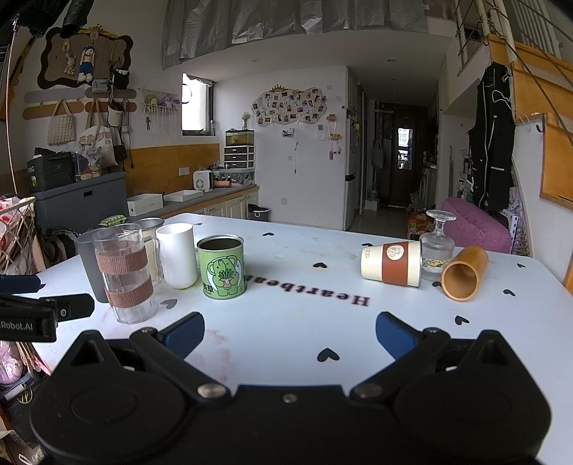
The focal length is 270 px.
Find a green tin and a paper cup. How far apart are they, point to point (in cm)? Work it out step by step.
Green tin: at (221, 257), depth ~ 35.7 cm
Paper cup: at (393, 264), depth ~ 39.0 cm
Offset across the image ~ 25.2 cm
Depth offset = 39.0 - 35.7 = 3.3 cm
Straight-line distance = sqrt(offset across the image**2 + depth offset**2) = sqrt(25.2**2 + 3.3**2) = 25.4 cm
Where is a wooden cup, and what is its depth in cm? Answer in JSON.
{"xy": [462, 275], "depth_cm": 38.8}
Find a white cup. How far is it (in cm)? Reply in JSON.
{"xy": [176, 238], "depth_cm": 36.5}
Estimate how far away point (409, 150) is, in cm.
385.1
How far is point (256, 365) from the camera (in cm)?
25.7
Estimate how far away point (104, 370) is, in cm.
5.2
